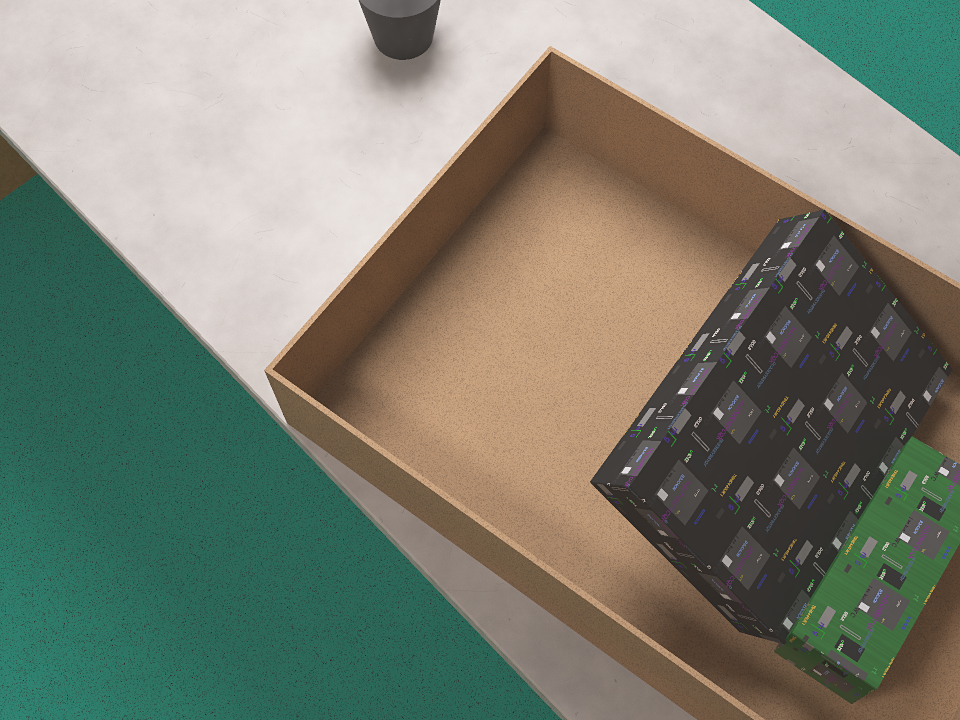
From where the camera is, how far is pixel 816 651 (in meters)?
0.853

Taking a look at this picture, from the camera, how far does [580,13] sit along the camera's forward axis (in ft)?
3.904

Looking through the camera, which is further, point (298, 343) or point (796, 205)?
point (796, 205)

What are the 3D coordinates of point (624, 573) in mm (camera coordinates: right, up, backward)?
(122, -180, -946)

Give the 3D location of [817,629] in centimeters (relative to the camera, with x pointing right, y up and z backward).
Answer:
(25.8, -20.6, -85.6)

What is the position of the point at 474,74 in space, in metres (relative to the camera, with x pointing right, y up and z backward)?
(-0.006, 0.295, -1.157)

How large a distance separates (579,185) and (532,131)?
71mm

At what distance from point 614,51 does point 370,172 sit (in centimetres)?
29.0

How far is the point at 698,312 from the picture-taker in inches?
41.15

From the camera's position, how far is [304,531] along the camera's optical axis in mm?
1646

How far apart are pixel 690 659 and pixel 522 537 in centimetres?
17.0

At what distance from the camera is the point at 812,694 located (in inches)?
35.72

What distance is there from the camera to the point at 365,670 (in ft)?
5.139

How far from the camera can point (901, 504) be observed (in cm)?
89.6

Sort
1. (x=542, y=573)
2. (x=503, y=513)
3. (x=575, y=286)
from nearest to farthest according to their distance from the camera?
(x=542, y=573)
(x=503, y=513)
(x=575, y=286)

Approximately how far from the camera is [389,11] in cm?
108.8

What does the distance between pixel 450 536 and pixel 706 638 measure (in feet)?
0.747

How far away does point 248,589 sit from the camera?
1.611 meters

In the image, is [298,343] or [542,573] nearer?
[542,573]

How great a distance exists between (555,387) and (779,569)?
256 mm

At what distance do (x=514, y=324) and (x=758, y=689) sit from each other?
0.380 metres

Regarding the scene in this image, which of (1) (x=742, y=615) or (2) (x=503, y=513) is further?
(2) (x=503, y=513)

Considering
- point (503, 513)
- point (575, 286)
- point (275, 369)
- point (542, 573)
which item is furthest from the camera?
point (575, 286)
